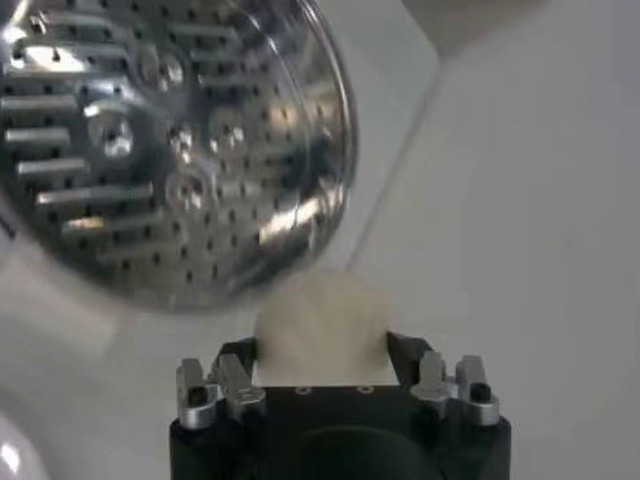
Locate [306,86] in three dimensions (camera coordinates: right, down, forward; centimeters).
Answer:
(-1.3, -14.9, 42.1)

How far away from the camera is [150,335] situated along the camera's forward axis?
0.49 meters

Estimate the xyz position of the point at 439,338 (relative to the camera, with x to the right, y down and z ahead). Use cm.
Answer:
(13.4, 11.0, 48.7)

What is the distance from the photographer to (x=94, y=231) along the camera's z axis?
321 millimetres

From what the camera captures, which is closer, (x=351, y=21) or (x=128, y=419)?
(x=128, y=419)

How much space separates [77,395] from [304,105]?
380 mm

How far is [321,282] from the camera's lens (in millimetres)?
238

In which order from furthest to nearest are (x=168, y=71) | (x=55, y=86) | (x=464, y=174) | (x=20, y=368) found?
(x=464, y=174) → (x=20, y=368) → (x=168, y=71) → (x=55, y=86)

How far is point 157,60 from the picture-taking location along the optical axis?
1.173ft

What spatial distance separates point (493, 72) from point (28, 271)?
28.87 inches

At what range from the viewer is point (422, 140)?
0.75 m

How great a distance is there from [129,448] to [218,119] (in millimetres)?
367

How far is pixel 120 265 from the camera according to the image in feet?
1.09

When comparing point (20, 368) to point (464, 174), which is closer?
point (20, 368)

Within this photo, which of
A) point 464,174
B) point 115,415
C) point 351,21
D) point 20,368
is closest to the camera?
point 20,368

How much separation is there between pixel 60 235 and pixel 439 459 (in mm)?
295

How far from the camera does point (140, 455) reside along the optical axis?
471 mm

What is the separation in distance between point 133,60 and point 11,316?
0.899 feet

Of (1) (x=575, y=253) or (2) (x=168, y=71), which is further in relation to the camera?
(1) (x=575, y=253)

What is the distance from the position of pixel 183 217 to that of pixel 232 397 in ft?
0.80

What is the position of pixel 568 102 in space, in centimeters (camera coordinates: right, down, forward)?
(32.3, -17.8, 57.1)

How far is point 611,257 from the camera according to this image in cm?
40.8

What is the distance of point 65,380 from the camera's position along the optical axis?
17.06 inches
